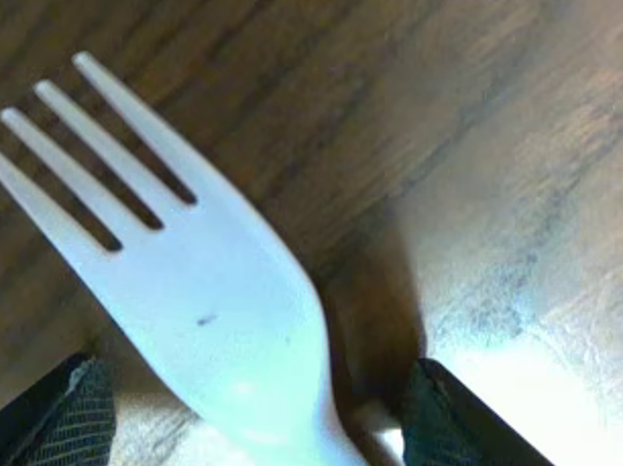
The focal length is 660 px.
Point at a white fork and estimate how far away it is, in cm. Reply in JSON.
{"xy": [202, 287], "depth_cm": 8.9}
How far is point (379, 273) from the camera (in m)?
0.091
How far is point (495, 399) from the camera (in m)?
0.095
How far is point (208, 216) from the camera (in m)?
0.089
